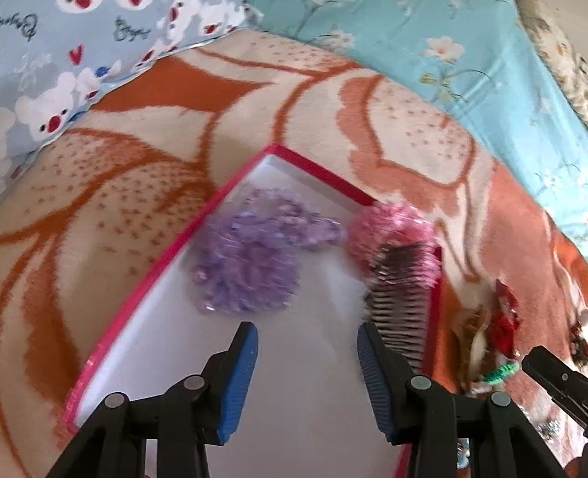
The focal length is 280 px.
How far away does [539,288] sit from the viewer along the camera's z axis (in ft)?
1.115

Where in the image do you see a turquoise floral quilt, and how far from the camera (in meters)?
[411, 28], 0.329 meters

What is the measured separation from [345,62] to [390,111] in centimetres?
11.0

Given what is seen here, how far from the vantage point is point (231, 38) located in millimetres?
380

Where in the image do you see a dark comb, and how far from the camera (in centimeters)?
(400, 305), 22.3 centimeters

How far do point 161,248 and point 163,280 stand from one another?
0.033 metres

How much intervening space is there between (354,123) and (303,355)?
0.313 meters

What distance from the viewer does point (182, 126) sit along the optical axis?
0.897 ft

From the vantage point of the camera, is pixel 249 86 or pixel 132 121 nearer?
pixel 132 121

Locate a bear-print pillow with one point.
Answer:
(71, 41)

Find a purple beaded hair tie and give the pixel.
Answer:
[243, 259]

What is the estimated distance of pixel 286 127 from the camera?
325mm

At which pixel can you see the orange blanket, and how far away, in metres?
[94, 187], 0.198 metres

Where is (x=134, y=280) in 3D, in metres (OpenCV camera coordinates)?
(-0.113, 0.027, 0.173)

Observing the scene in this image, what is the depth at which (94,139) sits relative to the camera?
0.223 meters

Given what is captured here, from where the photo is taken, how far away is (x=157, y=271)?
6.32 inches

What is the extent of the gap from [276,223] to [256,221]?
16mm

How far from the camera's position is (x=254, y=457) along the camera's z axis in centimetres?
13.3

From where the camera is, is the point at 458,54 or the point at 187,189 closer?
the point at 187,189

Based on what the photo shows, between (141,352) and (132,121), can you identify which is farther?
(132,121)

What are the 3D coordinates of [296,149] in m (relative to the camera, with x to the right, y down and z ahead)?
(0.002, -0.104, 0.313)

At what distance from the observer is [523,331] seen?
286mm
